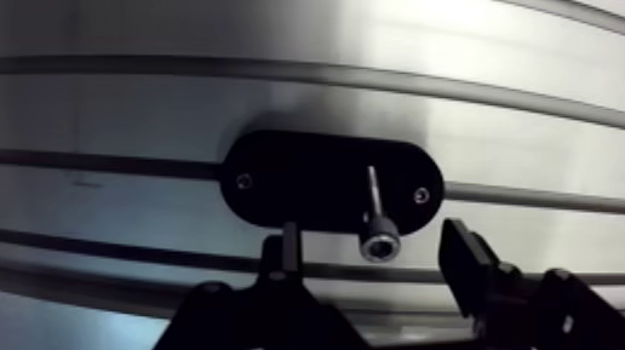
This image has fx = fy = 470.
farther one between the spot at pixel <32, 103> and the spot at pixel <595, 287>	the spot at pixel <595, 287>
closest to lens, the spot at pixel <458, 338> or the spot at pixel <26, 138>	the spot at pixel <26, 138>
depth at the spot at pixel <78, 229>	8.9 in
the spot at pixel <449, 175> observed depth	8.7 in
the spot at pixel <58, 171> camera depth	8.5 in
